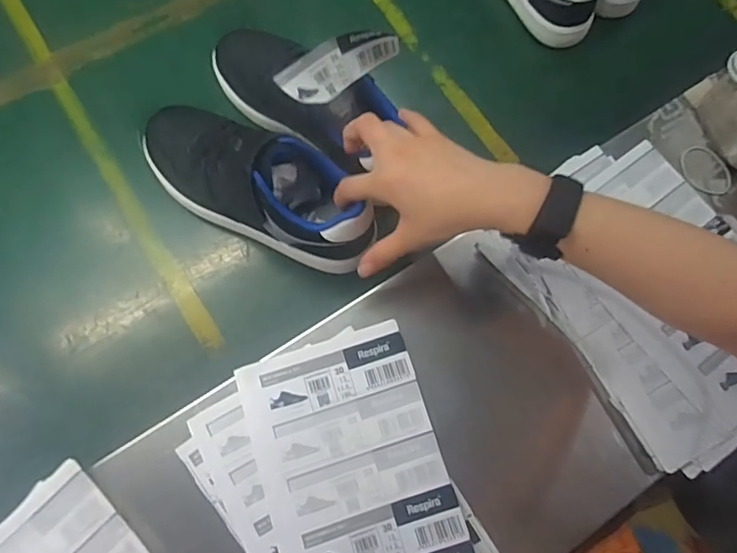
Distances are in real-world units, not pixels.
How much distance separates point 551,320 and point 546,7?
34.4cm

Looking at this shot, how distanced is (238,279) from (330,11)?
31.7 centimetres

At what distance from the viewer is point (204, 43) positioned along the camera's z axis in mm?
569

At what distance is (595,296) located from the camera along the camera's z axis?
1.592 ft

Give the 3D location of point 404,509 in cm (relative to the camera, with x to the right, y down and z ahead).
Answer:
(2.8, 18.6, 43.7)

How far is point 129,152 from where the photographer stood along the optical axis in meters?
0.544

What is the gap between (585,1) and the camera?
1.856 feet

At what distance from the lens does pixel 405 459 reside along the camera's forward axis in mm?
447

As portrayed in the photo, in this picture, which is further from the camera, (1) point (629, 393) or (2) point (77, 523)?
(1) point (629, 393)

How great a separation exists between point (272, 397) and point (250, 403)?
1.8cm

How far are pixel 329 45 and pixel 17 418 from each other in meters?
0.416

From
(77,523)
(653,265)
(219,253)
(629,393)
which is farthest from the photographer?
(219,253)

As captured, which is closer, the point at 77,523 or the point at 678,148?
the point at 77,523

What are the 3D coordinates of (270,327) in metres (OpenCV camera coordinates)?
(-0.089, 0.046, 0.502)

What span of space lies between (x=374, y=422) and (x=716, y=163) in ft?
1.389

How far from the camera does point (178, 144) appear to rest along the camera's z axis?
49.1 cm

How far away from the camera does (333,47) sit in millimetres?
466

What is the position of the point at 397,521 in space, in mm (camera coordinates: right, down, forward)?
(23, 194, 435)

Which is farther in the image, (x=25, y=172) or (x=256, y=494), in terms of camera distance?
(x=25, y=172)

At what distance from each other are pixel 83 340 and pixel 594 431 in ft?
1.495

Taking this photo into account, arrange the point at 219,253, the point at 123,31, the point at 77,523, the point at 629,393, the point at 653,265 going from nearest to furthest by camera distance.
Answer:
the point at 653,265 < the point at 77,523 < the point at 629,393 < the point at 219,253 < the point at 123,31

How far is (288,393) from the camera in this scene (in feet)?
1.509

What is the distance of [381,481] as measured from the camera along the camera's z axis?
17.46 inches
